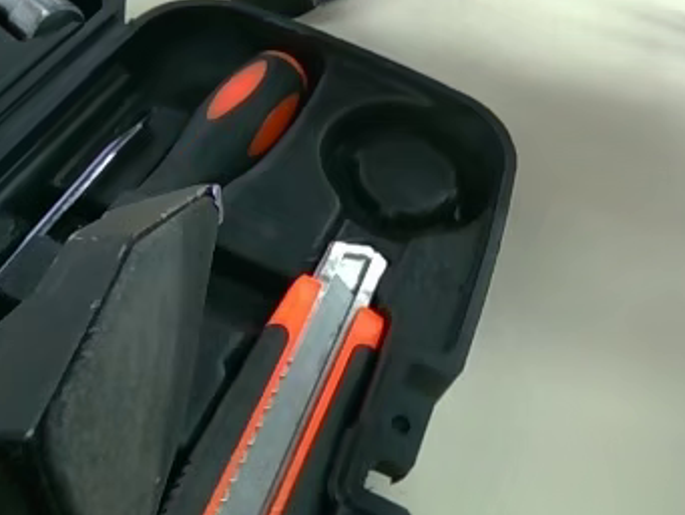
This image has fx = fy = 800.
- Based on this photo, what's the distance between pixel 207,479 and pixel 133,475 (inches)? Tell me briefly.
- About 4.6 inches.
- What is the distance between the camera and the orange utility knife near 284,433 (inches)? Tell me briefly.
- 7.8 inches, roughly.
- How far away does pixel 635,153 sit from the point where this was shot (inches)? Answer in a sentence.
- Pixel 635,153 sits about 11.4 inches away.
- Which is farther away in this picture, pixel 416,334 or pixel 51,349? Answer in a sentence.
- That would be pixel 416,334.
